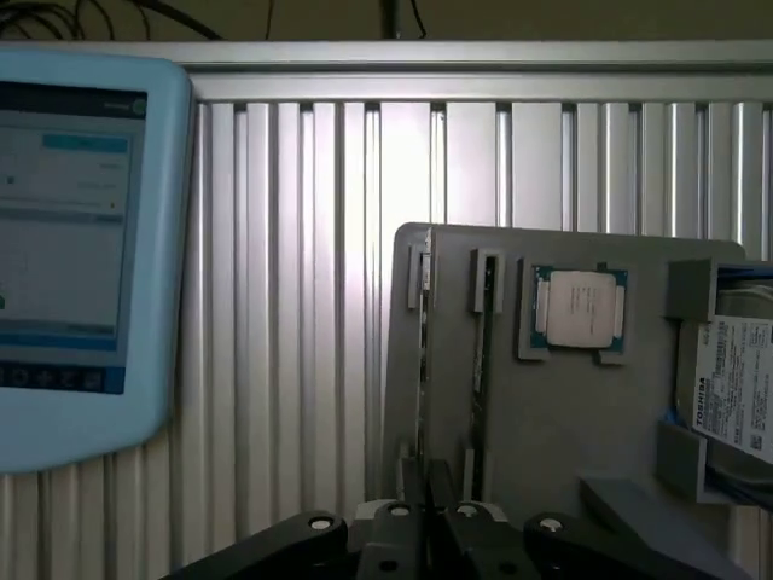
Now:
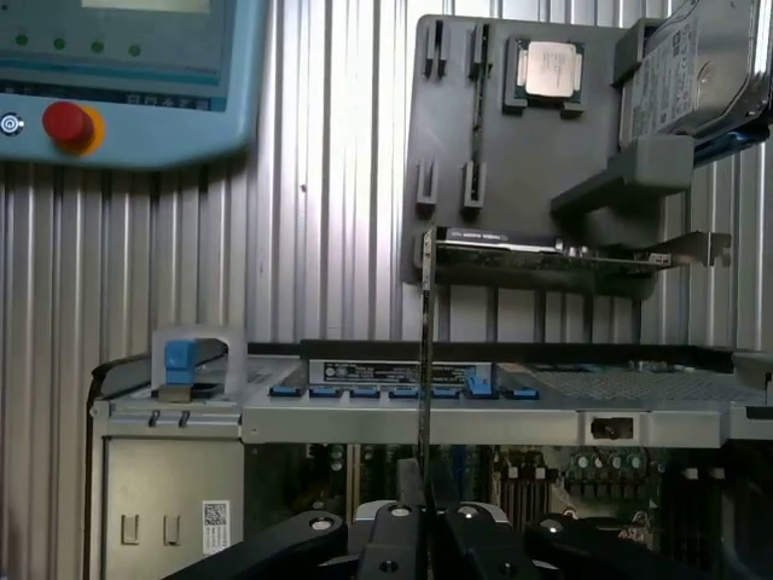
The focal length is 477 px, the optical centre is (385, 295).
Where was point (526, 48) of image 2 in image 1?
[546, 279]
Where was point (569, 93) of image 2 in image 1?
[607, 342]
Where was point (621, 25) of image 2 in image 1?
[672, 230]
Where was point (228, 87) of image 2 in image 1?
[128, 351]
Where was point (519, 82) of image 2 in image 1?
[538, 327]
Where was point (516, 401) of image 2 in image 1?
out of view
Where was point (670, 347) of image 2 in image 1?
out of view
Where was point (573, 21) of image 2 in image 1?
[607, 225]
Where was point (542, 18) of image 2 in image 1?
[566, 222]
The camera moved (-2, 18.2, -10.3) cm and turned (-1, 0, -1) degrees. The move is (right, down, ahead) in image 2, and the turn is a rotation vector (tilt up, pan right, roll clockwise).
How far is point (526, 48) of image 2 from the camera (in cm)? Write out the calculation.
Same point in image 1: (546, 279)
Lens distortion: small
Corrected for the turn = (546, 279) rotated by (1, 0, 1) degrees = (546, 273)
Shift in y = 273 - 48 = 225 px
Pixels from centre = 273 - 295 = -22 px
Depth = (focal length · move down - pixels from centre · move ahead) / shift = (477 · 18.2 - (-22) · (-10.3)) / 225 = (8681.4 - 226.6) / 225 = 8454.8 / 225 = 37.6 cm
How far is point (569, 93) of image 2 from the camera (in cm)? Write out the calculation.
Same point in image 1: (607, 342)
Lens distortion: small
Corrected for the turn = (607, 342) rotated by (1, 0, 1) degrees = (606, 337)
Shift in y = 337 - 93 = 244 px
Pixels from centre = 337 - 295 = 42 px
Depth = (focal length · move down - pixels from centre · move ahead) / shift = (477 · 18.2 - 42 · (-10.3)) / 244 = (8681.4 - (-432.6)) / 244 = 9114 / 244 = 37.4 cm
